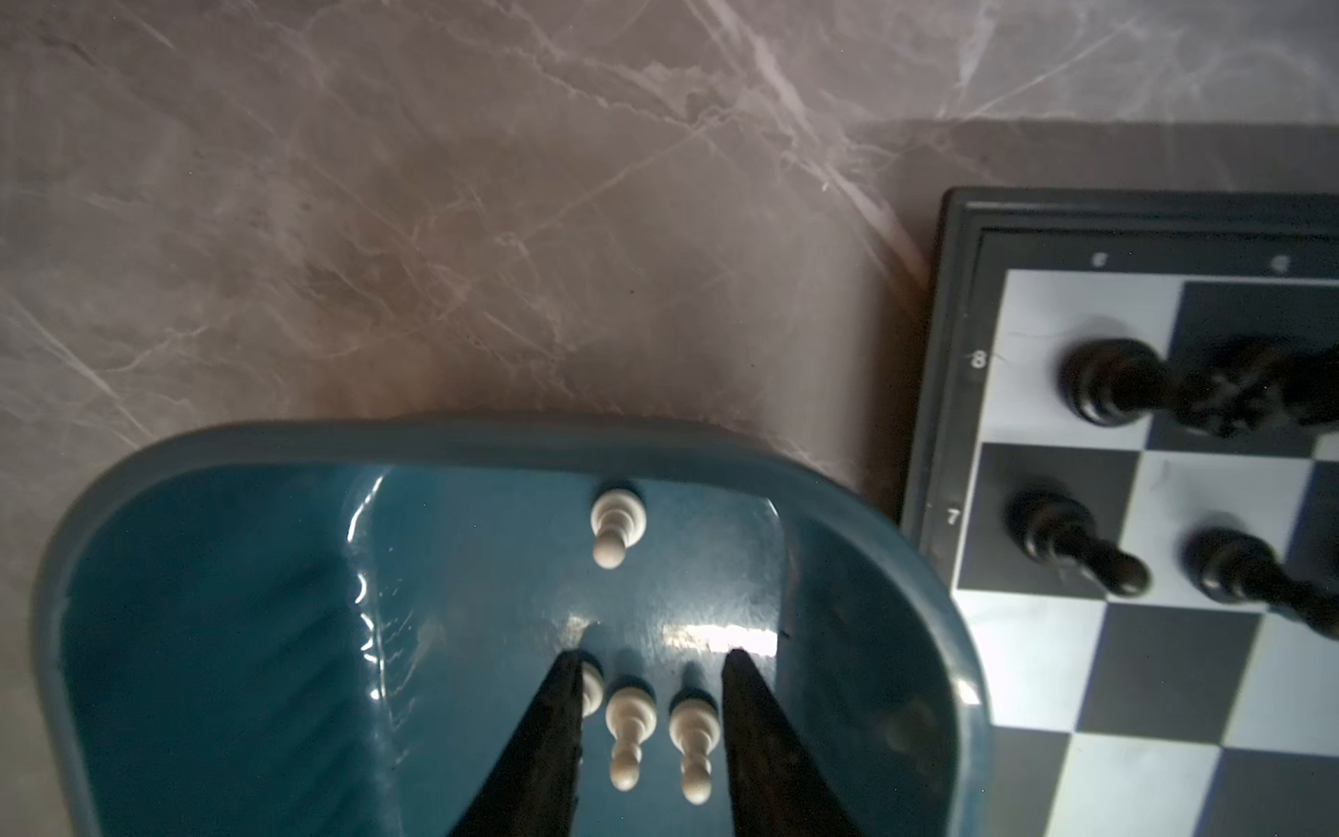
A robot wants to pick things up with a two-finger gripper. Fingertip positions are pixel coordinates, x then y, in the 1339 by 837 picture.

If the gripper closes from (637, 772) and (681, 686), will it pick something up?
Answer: Yes

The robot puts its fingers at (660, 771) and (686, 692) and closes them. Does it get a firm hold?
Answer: Yes

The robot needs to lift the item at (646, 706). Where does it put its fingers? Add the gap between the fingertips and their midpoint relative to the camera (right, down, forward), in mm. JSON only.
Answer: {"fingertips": [[589, 725], [736, 724]], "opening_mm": 45, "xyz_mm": [3, 90, 143]}

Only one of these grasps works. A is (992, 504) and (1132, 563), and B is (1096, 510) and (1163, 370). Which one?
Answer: A

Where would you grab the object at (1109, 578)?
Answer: [[971, 509], [1152, 559]]

